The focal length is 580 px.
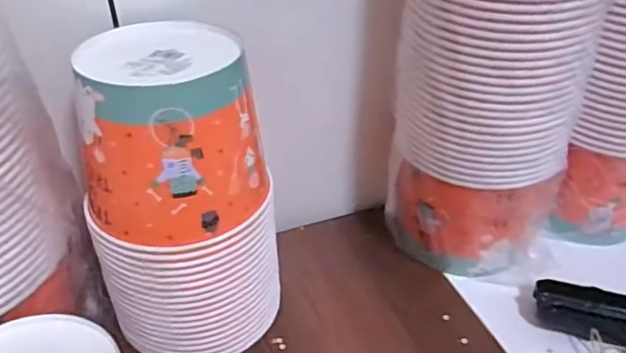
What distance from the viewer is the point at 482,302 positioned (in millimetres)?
600

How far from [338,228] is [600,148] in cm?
29.2

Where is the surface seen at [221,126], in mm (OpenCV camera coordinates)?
(-68, -37, 434)

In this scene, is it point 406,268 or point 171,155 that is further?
point 406,268

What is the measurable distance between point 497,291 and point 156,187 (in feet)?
1.227

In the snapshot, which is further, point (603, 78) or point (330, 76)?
point (330, 76)

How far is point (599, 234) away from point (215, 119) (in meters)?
0.464

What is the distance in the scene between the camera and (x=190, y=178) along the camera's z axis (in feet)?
1.426

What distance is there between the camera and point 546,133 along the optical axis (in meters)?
0.509

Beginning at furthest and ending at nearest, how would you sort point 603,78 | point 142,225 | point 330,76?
point 330,76 → point 603,78 → point 142,225

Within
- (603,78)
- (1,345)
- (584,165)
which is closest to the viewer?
(1,345)

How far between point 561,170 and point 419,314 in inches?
7.65

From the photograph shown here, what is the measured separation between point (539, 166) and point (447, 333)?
18.1 centimetres

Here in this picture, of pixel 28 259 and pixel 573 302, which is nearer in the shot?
pixel 28 259

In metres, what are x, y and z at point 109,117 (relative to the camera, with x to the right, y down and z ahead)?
(-0.145, -0.042, 0.412)

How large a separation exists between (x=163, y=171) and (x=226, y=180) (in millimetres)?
51

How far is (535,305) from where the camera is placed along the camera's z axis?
1.921 feet

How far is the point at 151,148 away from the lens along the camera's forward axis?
41.7 cm

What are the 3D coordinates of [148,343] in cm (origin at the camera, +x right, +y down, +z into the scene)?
(-15.1, 15.3, 53.3)

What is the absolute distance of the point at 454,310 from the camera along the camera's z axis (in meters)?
0.591

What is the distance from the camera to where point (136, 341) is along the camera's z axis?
21.20 inches

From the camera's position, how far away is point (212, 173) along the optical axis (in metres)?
0.444

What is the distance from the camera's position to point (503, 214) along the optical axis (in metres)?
0.568
